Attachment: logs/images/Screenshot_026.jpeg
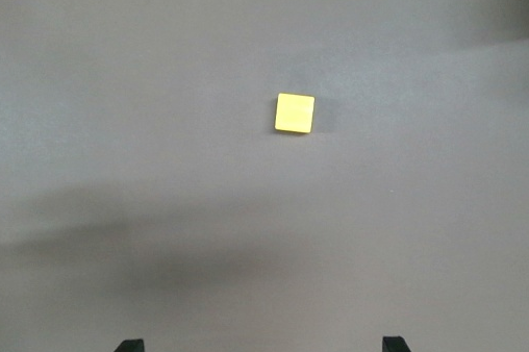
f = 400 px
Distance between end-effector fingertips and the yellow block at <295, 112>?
437 mm
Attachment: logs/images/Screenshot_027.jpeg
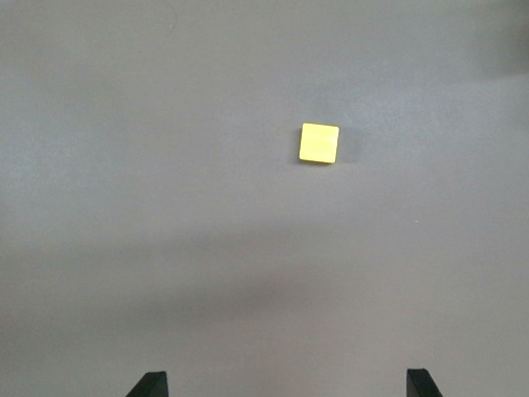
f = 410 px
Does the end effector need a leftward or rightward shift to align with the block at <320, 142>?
Right
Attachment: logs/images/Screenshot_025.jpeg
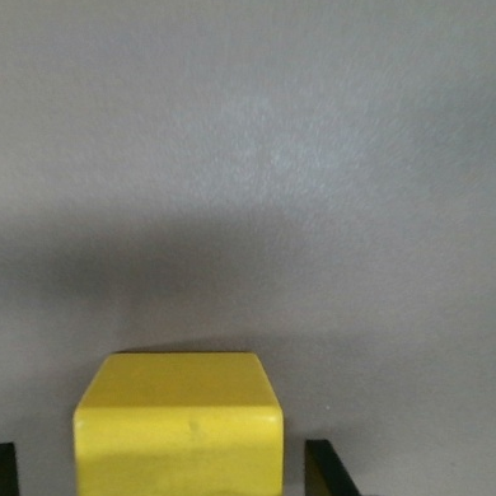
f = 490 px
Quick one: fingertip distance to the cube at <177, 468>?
49 mm
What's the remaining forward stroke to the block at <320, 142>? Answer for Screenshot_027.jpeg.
416 mm
